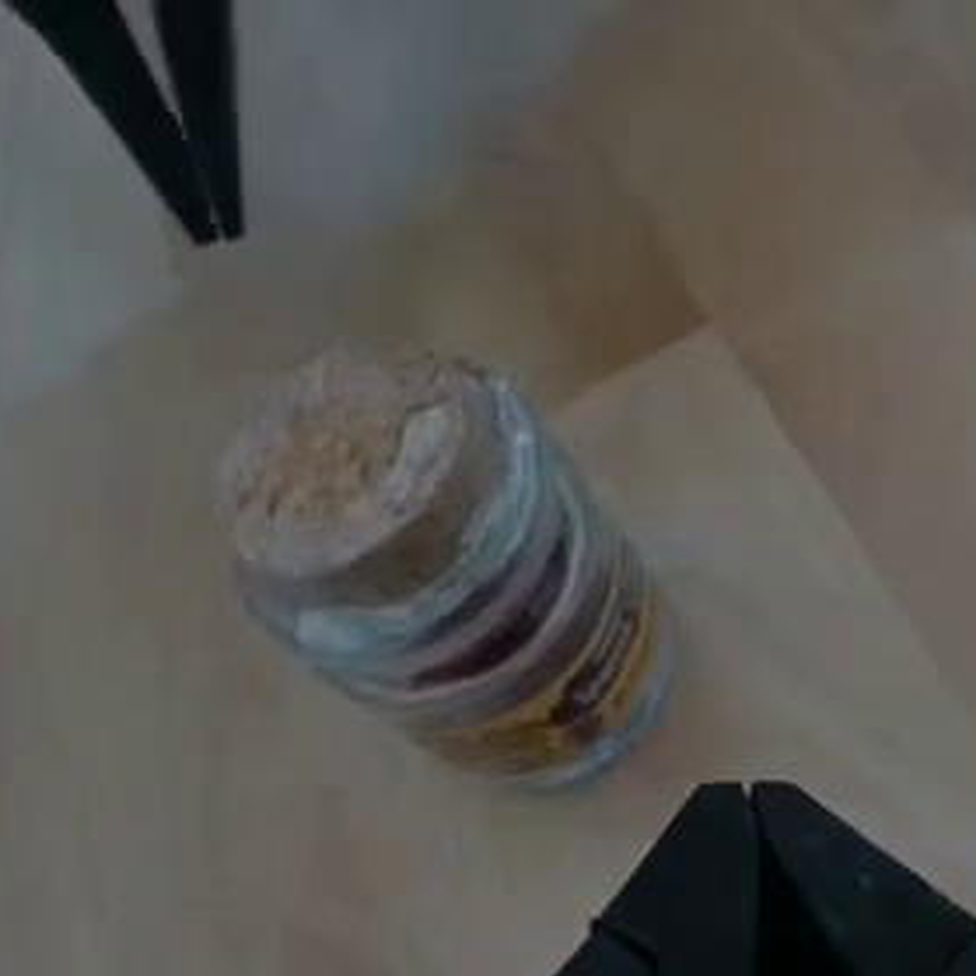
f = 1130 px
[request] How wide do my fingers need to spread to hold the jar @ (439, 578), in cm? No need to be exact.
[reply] About 4 cm.
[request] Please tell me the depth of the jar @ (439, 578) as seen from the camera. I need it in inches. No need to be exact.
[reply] About 5 in.
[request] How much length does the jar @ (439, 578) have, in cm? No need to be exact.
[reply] About 7 cm.
